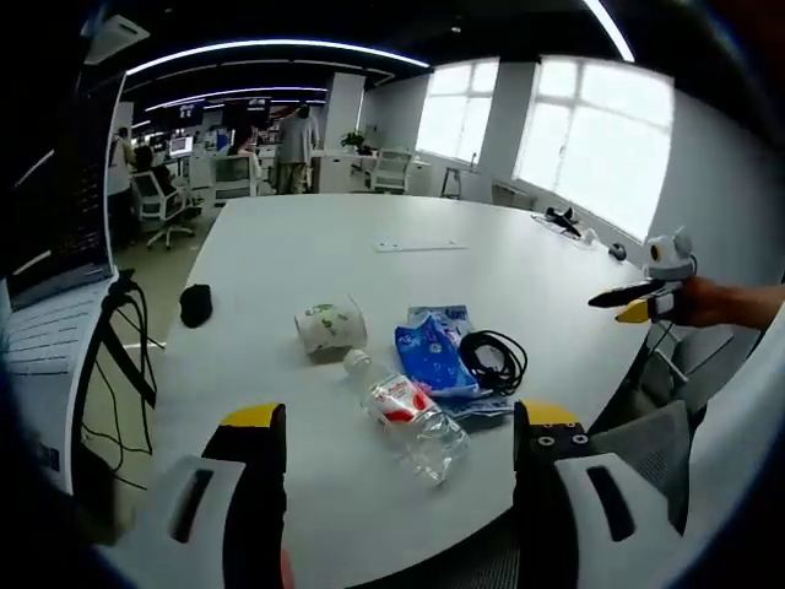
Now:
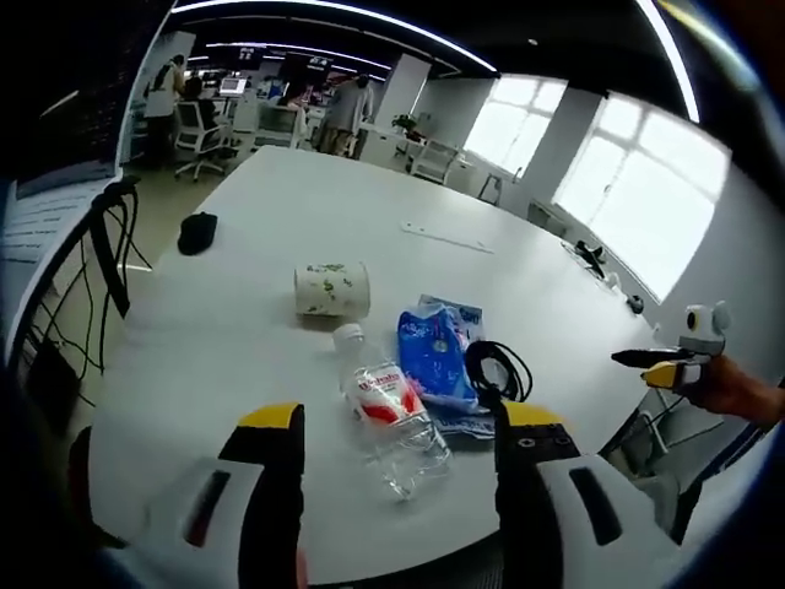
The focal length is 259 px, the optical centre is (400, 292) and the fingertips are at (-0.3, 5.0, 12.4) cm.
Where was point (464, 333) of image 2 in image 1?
[454, 330]
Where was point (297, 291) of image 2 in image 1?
[301, 335]
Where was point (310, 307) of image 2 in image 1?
[317, 345]
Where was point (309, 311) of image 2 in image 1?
[317, 349]
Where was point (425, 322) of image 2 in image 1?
[417, 331]
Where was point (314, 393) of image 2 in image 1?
[339, 414]
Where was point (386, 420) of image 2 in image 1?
[405, 420]
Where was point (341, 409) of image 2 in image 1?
[367, 421]
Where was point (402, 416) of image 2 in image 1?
[416, 413]
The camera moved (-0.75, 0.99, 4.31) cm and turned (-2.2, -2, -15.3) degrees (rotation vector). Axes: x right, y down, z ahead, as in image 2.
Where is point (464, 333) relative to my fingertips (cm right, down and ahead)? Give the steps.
In image 1: (454, 330)
Lens distortion: small
With the camera's turn undone = (454, 330) rotated by (2.2, 2, 15.3) degrees = (452, 334)
Shift in x = 452 - 464 = -12 px
Pixels from centre = 452 - 400 = 52 px
Depth = (focal length * move right - pixels from centre * move ahead) / shift = (259 * (-0.75) - 52 * 4.31) / (-12) = (-194.25 - 224.12) / (-12) = -418.37 / (-12) = 34.9 cm
Right of the camera ≈ 8.8 cm
Down from the camera ≈ 5.6 cm
From the fingertips = (right, down, depth) - fingertips = (8.8, 5.6, 34.9) - (-0.3, 5.0, 12.4) = (9.1, 0.6, 22.5) cm
Between the fingers? no
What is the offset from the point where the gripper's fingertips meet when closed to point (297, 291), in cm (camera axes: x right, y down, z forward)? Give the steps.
In image 1: (301, 335)
Lens distortion: small
With the camera's turn undone = (301, 335) rotated by (2.2, 2, 15.3) degrees = (305, 299)
Shift in x = 305 - 297 = 8 px, too small to triangulate
Depth ≈ 26.1 cm
Right of the camera ≈ -11.0 cm
Down from the camera ≈ -0.1 cm
From the fingertips = (right, down, depth) - fingertips = (-11.0, -0.1, 26.1) - (-0.3, 5.0, 12.4) = (-10.7, -5.1, 13.7) cm
Between the fingers? no
